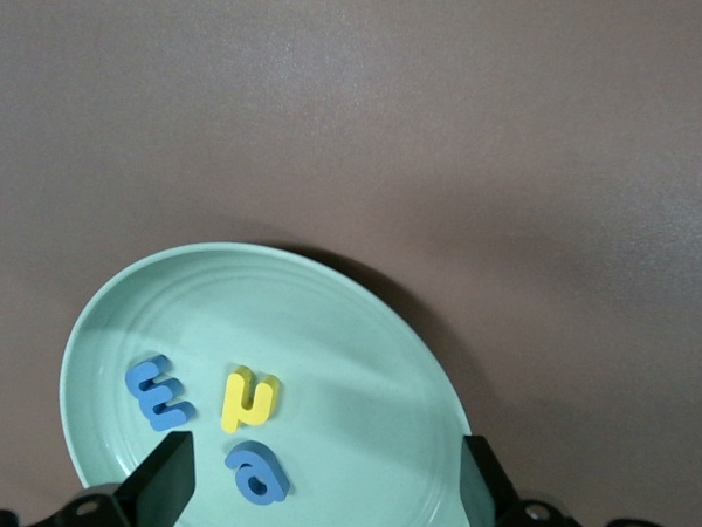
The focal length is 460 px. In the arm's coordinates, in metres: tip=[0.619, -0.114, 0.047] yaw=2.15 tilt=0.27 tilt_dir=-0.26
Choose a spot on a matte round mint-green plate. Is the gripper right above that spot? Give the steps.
Matte round mint-green plate: at (365, 430)
Where the gripper would land: (354, 395)
Offset right in the picture: about 0.005 m
Offset up in the picture: about -0.018 m
Picture right, in the arm's axes = (cos(yaw), sin(yaw)) = (cos(2.15), sin(2.15)) = (-0.547, 0.837)
Picture up, in the arm's axes = (-sin(yaw), cos(yaw)) = (-0.837, -0.547)
Move = offset right * picture right + offset up * picture up = 0.005 * (-0.547, 0.837) + (-0.018) * (-0.837, -0.547) = (0.012, 0.014) m
New position = tip + move = (0.619, -0.114) + (0.012, 0.014) = (0.631, -0.100) m
Length of the move = sqrt(0.012^2 + 0.014^2) = 0.018 m
Lined up (within 0.02 m)? 0.018 < 0.02, so yes
